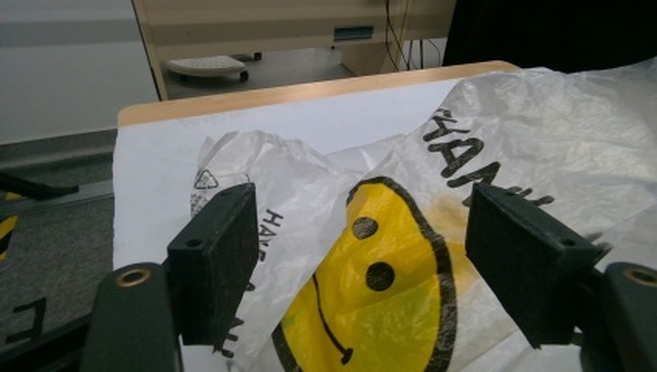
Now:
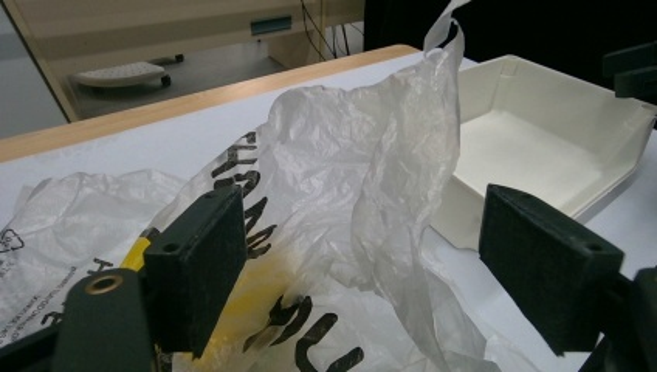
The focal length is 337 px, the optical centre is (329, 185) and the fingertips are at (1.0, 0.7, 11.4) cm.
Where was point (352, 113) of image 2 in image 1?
[583, 94]
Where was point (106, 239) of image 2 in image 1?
[277, 193]
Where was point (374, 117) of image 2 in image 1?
[610, 99]
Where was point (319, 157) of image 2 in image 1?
[551, 131]
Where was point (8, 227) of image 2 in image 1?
[204, 168]
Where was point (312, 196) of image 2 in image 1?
[557, 164]
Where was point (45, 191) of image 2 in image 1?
[233, 141]
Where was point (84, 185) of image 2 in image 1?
[265, 141]
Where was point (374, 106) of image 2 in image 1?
[607, 89]
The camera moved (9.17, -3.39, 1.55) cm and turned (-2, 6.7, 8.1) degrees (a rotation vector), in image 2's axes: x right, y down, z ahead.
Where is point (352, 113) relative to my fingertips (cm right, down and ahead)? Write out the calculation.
Same point in image 1: (583, 94)
Lens distortion: small
Without the rotation = (583, 94) rotated by (2, -6.7, -8.1) degrees = (514, 58)
Disparity in x = 514 - 352 = 162 px
Pixels from centre = 514 - 329 = 185 px
Depth = (focal length * move right - pixels from centre * move ahead) / disparity = (337 * 9.17 - 185 * 1.55) / 162 = (3090.29 - 286.75) / 162 = 2803.54 / 162 = 17.3 cm
Right of the camera = (x - centre x) * depth / focal length = (352 - 329) * 17.3 / 337 = 1.2 cm
Down from the camera = (y - centre y) * depth / focal length = (113 - 185) * 17.3 / 337 = -3.7 cm
From the fingertips = (right, down, depth) - fingertips = (1.2, -3.7, 17.3) - (1.0, 0.7, 11.4) = (0.2, -4.4, 5.9) cm
Would closing now pinch that exact spot? no
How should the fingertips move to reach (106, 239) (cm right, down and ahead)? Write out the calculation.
Same point in image 1: (277, 193)
Lens distortion: small
Without the rotation = (277, 193) rotated by (2, -6.7, -8.1) degrees = (237, 192)
Disparity in x = 237 - 106 = 131 px
Pixels from centre = 237 - 329 = -92 px
Depth = (focal length * move right - pixels from centre * move ahead) / disparity = (337 * 9.17 - (-92) * 1.55) / 131 = (3090.29 - (-142.6)) / 131 = 3232.89 / 131 = 24.7 cm
Right of the camera ~ -16.5 cm
Down from the camera ~ 4.0 cm
From the fingertips = (right, down, depth) - fingertips = (-16.5, 4.0, 24.7) - (1.0, 0.7, 11.4) = (-17.5, 3.3, 13.3) cm
Would closing now pinch that exact spot? no
